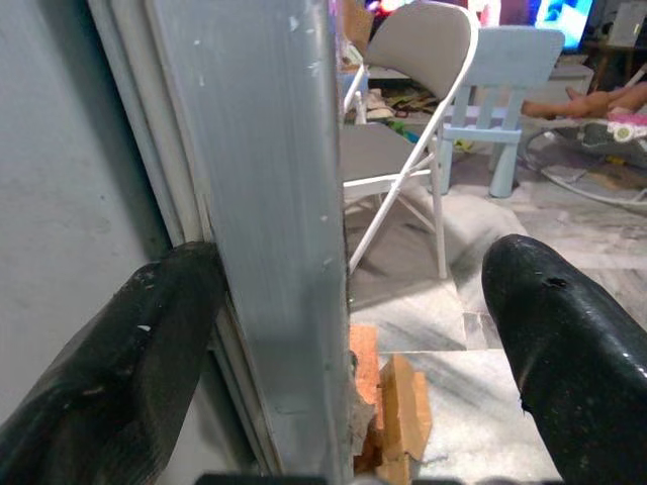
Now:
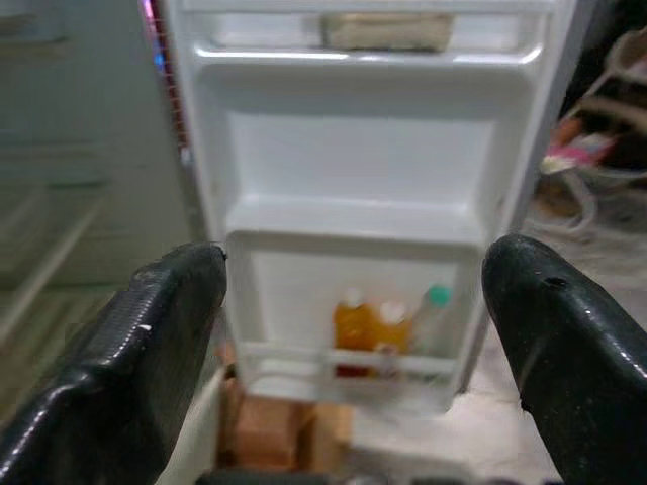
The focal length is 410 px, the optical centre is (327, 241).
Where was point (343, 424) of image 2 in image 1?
[420, 403]
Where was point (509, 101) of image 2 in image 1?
out of view
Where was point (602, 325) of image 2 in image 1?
on the gripper
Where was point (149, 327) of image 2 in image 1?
on the gripper
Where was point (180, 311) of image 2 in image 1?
on the gripper
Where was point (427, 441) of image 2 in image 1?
[509, 422]
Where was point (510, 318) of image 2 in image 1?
on the gripper
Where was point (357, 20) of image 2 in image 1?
out of view
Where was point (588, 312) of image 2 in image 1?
on the gripper
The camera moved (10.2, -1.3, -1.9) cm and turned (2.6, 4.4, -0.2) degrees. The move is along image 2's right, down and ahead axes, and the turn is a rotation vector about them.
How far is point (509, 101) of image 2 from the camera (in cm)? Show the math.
Match in image 1: out of view, so can't triangulate
Depth ≈ 39.7 cm
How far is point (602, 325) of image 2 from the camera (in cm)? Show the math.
Match in image 1: it moves with the camera, so can't triangulate
Depth ≈ 6.3 cm
